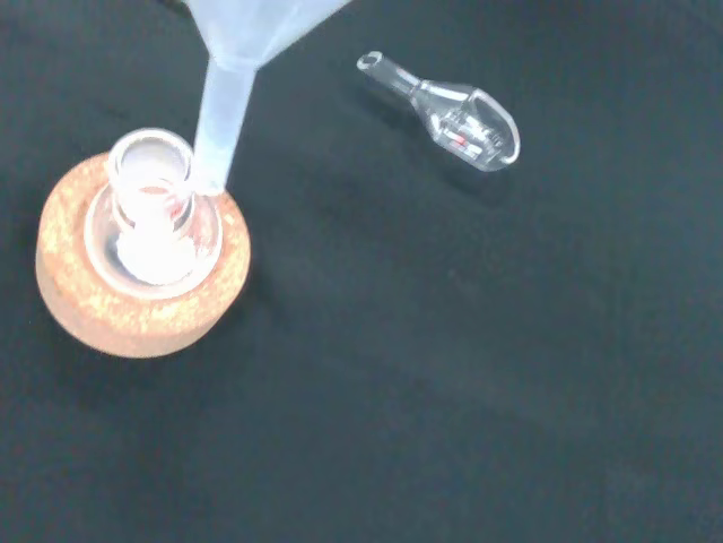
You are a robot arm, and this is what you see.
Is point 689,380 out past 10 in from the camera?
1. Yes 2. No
1
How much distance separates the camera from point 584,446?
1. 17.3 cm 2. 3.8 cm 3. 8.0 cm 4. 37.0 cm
4
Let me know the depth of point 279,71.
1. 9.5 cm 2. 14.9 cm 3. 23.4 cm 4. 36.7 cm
4
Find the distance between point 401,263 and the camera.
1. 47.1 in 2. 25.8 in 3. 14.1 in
3
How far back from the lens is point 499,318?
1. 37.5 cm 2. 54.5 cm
1
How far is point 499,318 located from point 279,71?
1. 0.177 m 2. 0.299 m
1
